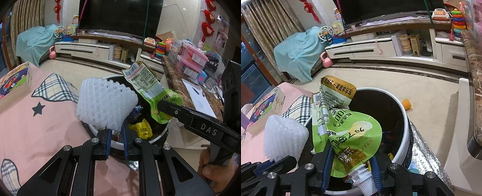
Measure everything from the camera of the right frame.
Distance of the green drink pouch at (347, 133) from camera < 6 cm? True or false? false
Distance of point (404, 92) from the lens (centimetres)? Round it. 95 cm
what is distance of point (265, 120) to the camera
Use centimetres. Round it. 36 cm
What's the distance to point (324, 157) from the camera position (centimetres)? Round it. 8 cm
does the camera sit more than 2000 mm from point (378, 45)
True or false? false
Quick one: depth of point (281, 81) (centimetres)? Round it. 243 cm
